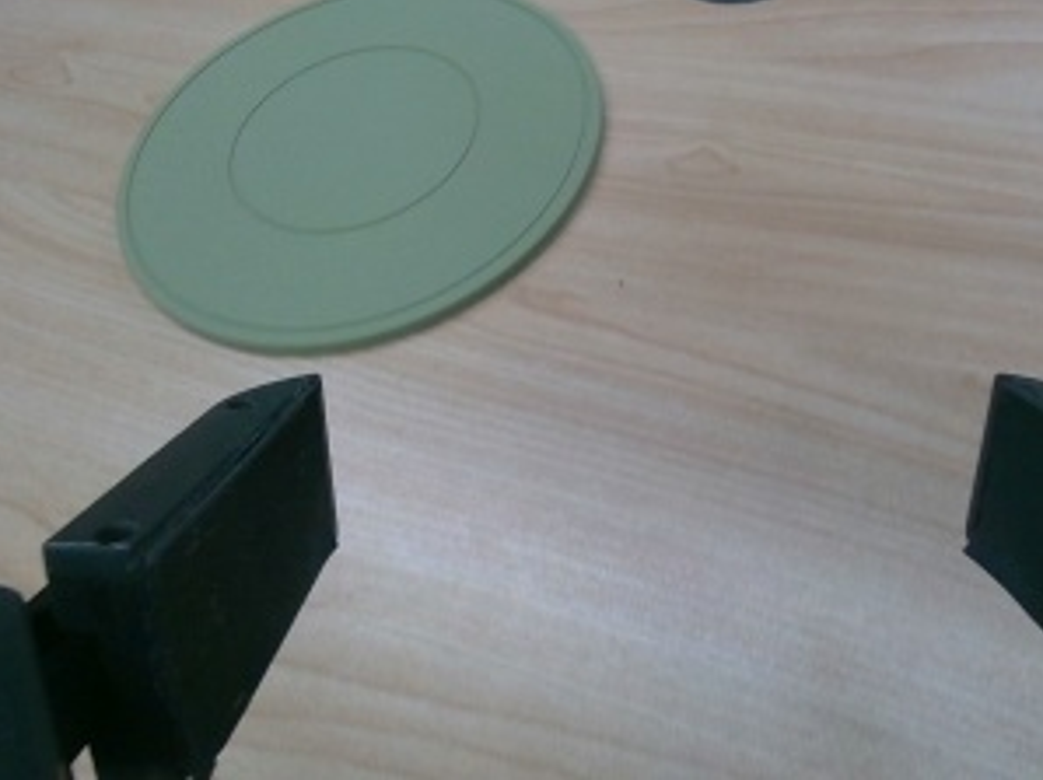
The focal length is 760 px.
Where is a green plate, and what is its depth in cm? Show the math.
Pixel: (358, 173)
Edge pixels: (123, 246), (597, 88)
Apparent size = √((597 - 123)² + (246 - 88)²) = 500 px
True size ≈ 16.0 cm
Distance = focal length × true size / apparent size = 760 × 16.0 / 500 = 24.3 cm
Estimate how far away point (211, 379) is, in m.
0.211
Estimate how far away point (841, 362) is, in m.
0.189
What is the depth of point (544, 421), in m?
0.191
